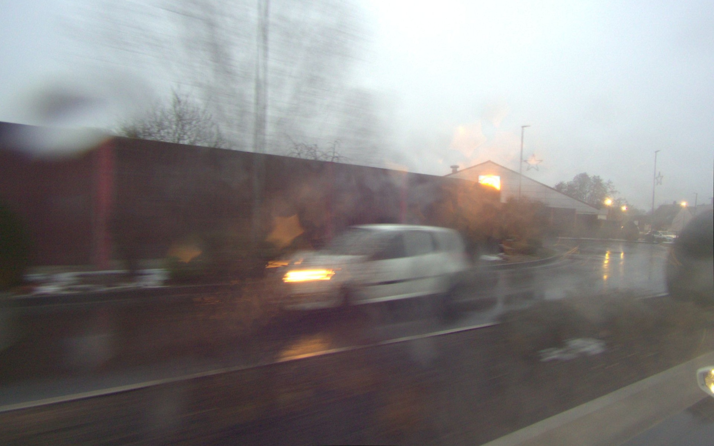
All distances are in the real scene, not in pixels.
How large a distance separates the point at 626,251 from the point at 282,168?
4397 centimetres

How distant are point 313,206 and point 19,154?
9.17 m

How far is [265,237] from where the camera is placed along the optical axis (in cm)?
232

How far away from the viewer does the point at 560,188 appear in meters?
41.1

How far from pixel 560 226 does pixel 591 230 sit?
3272 millimetres

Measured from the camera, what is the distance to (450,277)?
6996 millimetres

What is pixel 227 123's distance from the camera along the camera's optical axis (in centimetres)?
215

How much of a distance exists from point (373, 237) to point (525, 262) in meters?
12.5

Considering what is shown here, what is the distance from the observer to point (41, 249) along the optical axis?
820cm

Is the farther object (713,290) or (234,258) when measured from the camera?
(713,290)

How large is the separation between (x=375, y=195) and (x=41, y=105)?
9614mm

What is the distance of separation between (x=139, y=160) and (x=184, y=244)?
70 cm

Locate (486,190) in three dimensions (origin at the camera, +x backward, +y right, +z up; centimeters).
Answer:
(-1687, 587, 156)

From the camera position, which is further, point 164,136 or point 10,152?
point 10,152

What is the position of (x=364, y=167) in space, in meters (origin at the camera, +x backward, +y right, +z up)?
(-2.39, 0.04, 0.36)

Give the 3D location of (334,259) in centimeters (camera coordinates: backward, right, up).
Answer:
(-275, -19, -25)

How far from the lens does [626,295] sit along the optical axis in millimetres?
5249

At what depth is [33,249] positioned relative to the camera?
8.12 meters

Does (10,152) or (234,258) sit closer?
(234,258)

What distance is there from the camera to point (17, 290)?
6517 millimetres

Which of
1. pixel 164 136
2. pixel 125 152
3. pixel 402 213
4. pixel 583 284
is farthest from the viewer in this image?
pixel 402 213

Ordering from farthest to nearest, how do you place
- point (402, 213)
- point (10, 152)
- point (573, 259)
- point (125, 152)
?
point (573, 259) → point (402, 213) → point (10, 152) → point (125, 152)

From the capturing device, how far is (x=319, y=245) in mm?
2671
